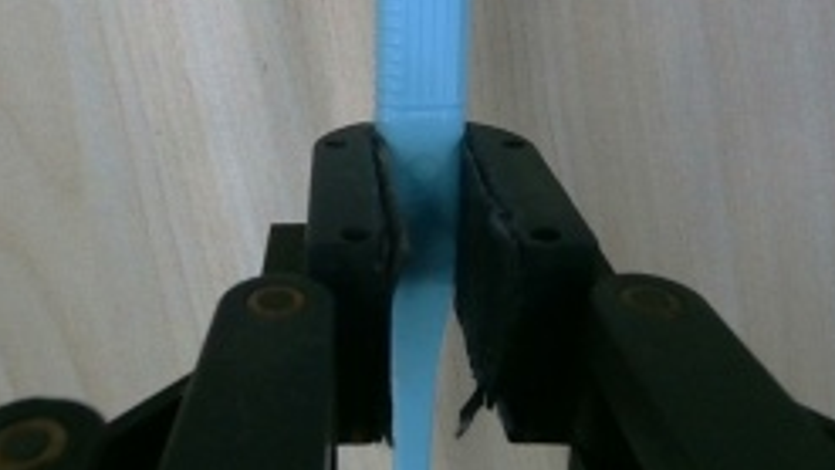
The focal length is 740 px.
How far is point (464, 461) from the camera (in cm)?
16.8
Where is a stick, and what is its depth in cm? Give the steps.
Location: (420, 32)
Opposite edges: (375, 130), (460, 132)
Span in pixels = √((460 − 375)² + (132 − 130)²) = 85 px
Real span ≈ 1.0 cm
Distance = focal length × real span ÷ span in pixels = 740 × 1.0 ÷ 85 = 8.7 cm
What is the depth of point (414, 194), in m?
0.091
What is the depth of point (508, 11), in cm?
14.7
